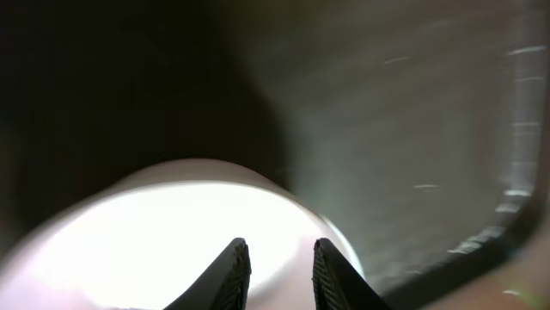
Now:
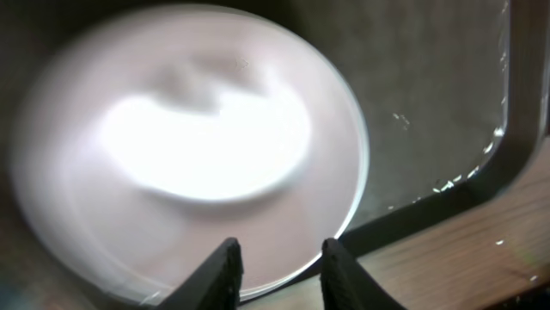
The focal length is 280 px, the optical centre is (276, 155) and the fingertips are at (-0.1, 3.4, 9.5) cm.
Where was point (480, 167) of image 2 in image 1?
[495, 225]
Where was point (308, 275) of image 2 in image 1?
out of view
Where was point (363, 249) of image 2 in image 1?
out of view
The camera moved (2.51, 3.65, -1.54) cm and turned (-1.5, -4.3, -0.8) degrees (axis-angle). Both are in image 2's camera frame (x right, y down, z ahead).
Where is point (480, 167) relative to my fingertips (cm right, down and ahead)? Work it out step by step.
Match in image 1: (495, 225)
Lens distortion: small
Corrected for the turn = (495, 225) rotated by (1.5, 4.3, 0.8) degrees = (528, 225)
Shift in y = 225 - 167 = 58 px
Pixels from centre = 225 - 155 = 70 px
Depth = (focal length × move down - pixels from centre × move ahead) / shift = (280 × 3.65 - 70 × (-1.54)) / 58 = (1022 - (-107.8)) / 58 = 1129.8 / 58 = 19.5 cm
Right of the camera ≈ 14.4 cm
Down from the camera ≈ 0.8 cm
From the fingertips = (right, down, depth) - fingertips = (14.4, 0.8, 19.5) - (-0.1, 3.4, 9.5) = (14.5, -2.6, 10.0) cm
Between the fingers? no
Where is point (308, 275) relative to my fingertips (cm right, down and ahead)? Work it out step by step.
Match in image 1: out of view, so can't triangulate
Depth ≈ 18.9 cm
Right of the camera = (x - centre x) × depth / focal length = (308 - 276) × 18.9 / 280 = 2.2 cm
Down from the camera = (y - centre y) × depth / focal length = (275 - 155) × 18.9 / 280 = 8.1 cm
From the fingertips = (right, down, depth) - fingertips = (2.2, 8.1, 18.9) - (-0.1, 3.4, 9.5) = (2.3, 4.7, 9.4) cm
Between the fingers? no
